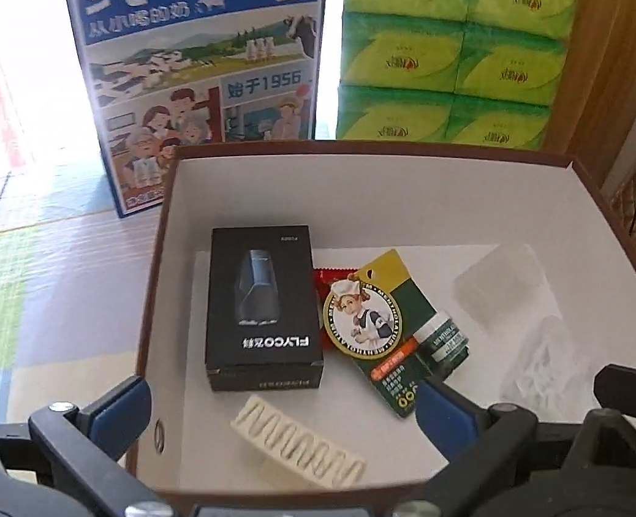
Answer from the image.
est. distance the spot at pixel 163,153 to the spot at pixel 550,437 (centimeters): 39.4
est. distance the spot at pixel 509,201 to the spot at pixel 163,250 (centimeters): 29.8
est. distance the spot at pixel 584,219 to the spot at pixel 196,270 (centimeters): 33.3
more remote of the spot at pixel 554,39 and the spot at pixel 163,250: spot at pixel 554,39
